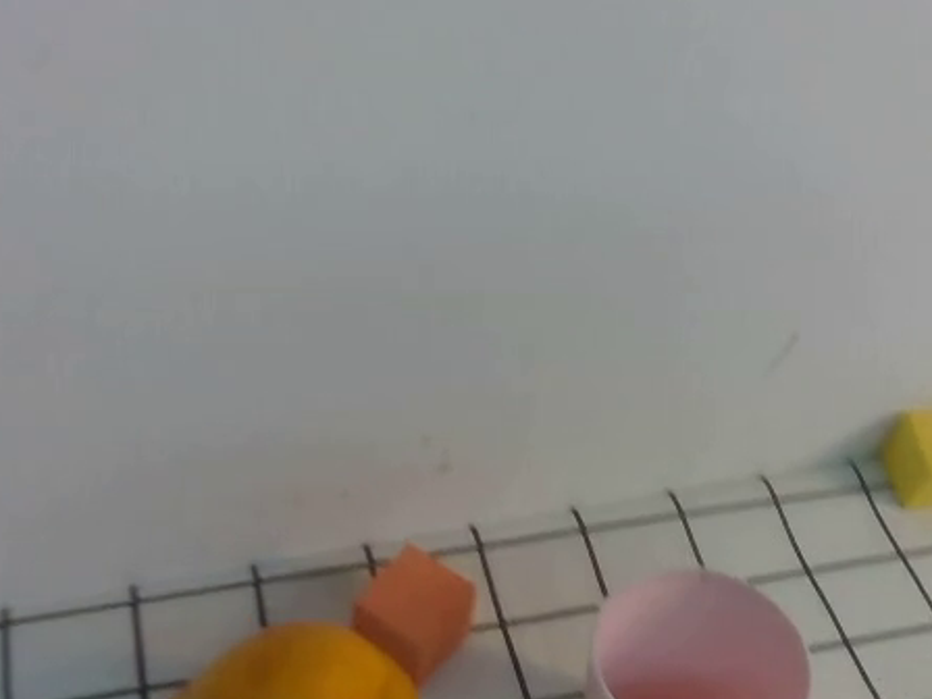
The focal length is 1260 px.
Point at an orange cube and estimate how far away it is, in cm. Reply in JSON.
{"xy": [417, 610], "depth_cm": 50.3}
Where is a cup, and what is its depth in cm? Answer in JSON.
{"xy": [697, 683], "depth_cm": 51.0}
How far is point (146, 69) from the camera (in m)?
0.354
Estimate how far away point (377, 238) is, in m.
0.423
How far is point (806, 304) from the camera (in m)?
0.517
